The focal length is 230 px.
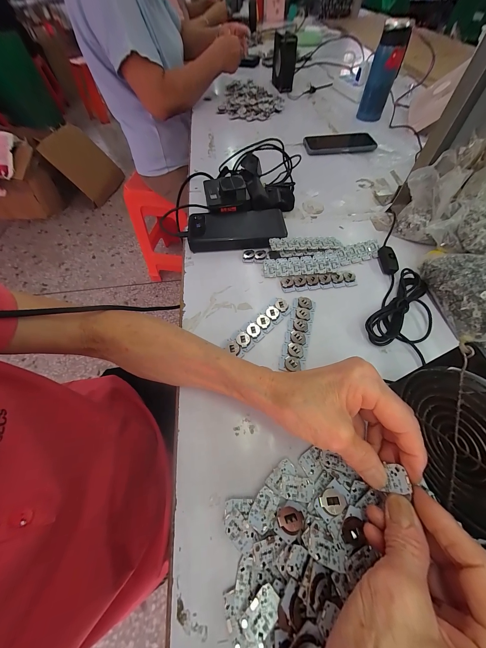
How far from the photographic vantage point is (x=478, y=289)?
0.893ft

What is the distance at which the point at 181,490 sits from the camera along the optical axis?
210mm

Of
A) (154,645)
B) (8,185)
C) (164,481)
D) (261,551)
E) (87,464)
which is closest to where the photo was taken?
(261,551)

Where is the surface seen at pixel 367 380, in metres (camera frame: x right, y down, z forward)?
(0.086, 0.039, 0.159)

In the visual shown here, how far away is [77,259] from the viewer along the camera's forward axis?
1554 millimetres

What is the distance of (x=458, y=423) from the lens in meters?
0.169

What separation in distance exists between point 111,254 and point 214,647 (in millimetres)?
1827

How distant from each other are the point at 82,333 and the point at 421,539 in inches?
12.40

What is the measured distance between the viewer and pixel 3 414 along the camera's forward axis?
179 mm

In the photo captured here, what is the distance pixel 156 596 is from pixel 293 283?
3.425 ft

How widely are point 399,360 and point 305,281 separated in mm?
153

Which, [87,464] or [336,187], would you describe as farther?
[336,187]

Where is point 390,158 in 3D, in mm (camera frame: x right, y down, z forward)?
(334, -376, 527)

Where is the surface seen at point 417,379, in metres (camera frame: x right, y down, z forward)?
(0.152, 0.048, 0.201)

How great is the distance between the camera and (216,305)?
12.47 inches

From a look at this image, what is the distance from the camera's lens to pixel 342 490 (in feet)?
0.638

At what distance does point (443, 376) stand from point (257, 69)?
141.5 cm

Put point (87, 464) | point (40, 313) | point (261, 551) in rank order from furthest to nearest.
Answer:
point (87, 464) > point (40, 313) > point (261, 551)

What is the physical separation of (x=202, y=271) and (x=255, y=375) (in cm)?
21.1

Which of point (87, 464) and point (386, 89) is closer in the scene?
point (87, 464)

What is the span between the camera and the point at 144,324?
247 millimetres

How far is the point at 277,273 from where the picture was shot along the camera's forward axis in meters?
0.339

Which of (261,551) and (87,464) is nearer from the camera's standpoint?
(261,551)
